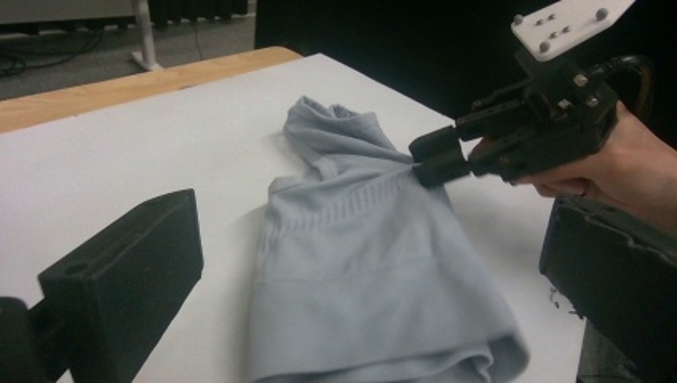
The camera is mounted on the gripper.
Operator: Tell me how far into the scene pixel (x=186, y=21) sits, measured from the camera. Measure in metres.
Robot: In camera coordinates, pixel (x=186, y=21) has a depth of 2.216 m.
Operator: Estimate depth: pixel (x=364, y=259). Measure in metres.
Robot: The distance between the lens and pixel (x=364, y=259) is 0.240 m.
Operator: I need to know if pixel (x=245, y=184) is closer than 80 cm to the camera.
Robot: Yes.
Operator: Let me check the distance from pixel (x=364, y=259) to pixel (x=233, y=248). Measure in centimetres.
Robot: As the crow flies, pixel (x=364, y=259) to pixel (x=233, y=248) is 10.9 cm.
